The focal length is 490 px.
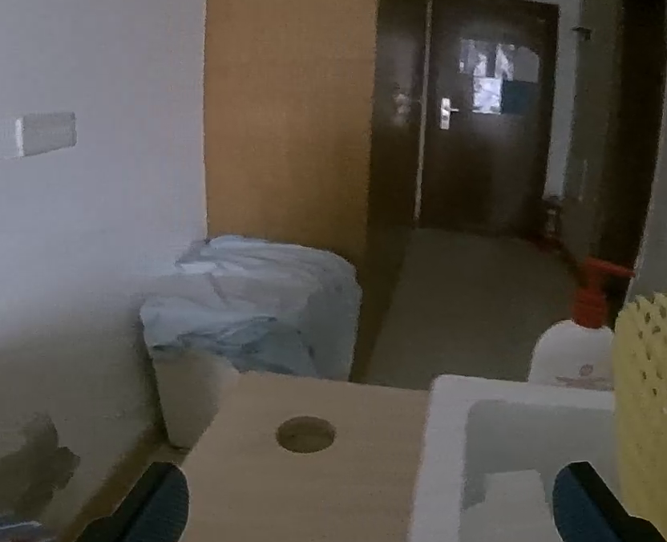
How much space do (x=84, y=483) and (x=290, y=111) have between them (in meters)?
1.272

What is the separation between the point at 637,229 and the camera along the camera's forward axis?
2110mm

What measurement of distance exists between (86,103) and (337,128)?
78.4 centimetres

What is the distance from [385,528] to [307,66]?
144.3cm

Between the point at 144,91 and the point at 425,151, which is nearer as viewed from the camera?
the point at 144,91

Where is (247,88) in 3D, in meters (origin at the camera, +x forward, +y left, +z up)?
(1.563, 0.292, 0.615)

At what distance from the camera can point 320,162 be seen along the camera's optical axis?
5.229ft

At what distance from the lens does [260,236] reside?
5.665 feet

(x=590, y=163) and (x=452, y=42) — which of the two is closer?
(x=590, y=163)

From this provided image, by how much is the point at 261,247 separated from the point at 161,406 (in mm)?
624

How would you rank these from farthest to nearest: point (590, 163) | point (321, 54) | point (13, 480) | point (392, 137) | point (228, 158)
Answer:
point (590, 163)
point (392, 137)
point (228, 158)
point (321, 54)
point (13, 480)

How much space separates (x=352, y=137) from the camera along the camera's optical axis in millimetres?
1542

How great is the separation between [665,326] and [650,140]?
2403mm

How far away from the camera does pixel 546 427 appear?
22.8cm

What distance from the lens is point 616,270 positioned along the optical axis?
32.9 centimetres

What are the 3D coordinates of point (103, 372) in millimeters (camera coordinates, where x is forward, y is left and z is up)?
(1211, 624, -257)

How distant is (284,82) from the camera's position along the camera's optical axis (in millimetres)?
1528

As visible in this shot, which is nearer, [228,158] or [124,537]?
[124,537]

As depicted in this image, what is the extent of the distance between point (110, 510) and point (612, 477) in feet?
4.573

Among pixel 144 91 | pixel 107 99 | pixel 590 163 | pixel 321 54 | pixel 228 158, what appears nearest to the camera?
pixel 107 99

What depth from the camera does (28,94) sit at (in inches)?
33.71

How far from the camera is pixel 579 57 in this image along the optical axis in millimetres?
3245

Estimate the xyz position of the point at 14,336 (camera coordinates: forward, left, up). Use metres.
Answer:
(0.889, 0.685, -0.117)
